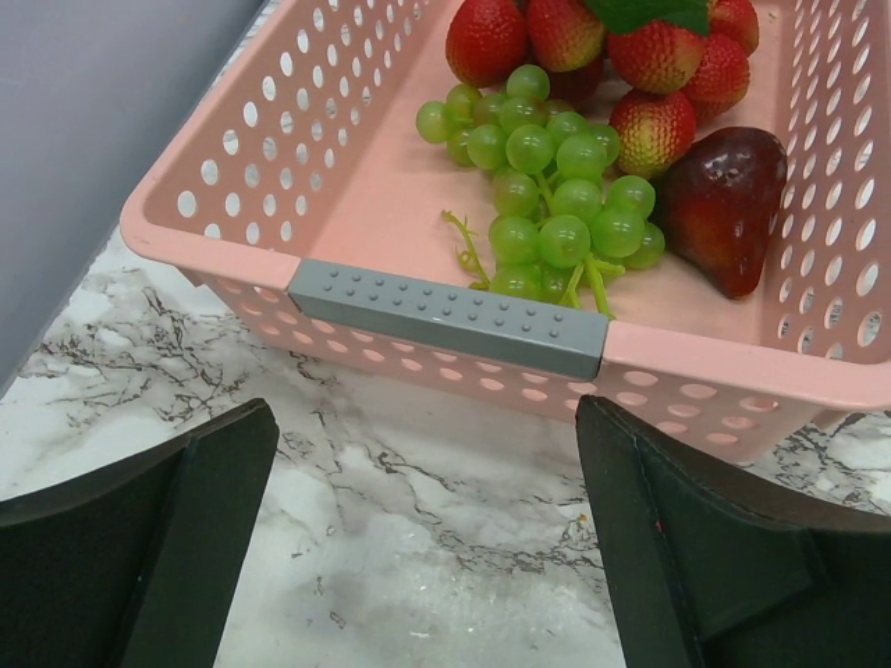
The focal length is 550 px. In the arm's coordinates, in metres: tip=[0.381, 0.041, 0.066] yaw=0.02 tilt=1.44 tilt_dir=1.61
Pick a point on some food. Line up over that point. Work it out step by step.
Food: pixel (719, 195)
Going straight down, the gripper lands at: (448, 473)
Gap right in the picture ~ 0.103 m
Gap up in the picture ~ 0.083 m
Picture right, in the arm's axes = (cos(yaw), sin(yaw)) = (cos(0.02), sin(0.02)) = (1.000, 0.020)
Picture up, in the arm's axes = (-sin(yaw), cos(yaw)) = (-0.020, 1.000)
Move = gap right * picture right + gap up * picture up = 0.103 * (1.000, 0.020) + 0.083 * (-0.020, 1.000) = (0.101, 0.085) m
New position = tip + move = (0.381, 0.041) + (0.101, 0.085) = (0.482, 0.126) m
Distance to move = sqrt(0.101**2 + 0.085**2) = 0.132 m
Lined up before the move (within 0.02 m)? 0.132 >= 0.02, so no
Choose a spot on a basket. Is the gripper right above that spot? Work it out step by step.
Basket: pixel (295, 201)
Going straight down, the gripper lands at: (448, 473)
Gap right in the picture ~ -0.062 m
Gap up in the picture ~ 0.112 m
Picture right, in the arm's axes = (cos(yaw), sin(yaw)) = (cos(0.02), sin(0.02)) = (1.000, 0.020)
Picture up, in the arm's axes = (-sin(yaw), cos(yaw)) = (-0.020, 1.000)
Move = gap right * picture right + gap up * picture up = -0.062 * (1.000, 0.020) + 0.112 * (-0.020, 1.000) = (-0.064, 0.111) m
New position = tip + move = (0.381, 0.041) + (-0.064, 0.111) = (0.317, 0.152) m
Distance to move = sqrt((-0.064)**2 + 0.111**2) = 0.128 m
Lined up (within 0.02 m)? 0.128 >= 0.02, so no
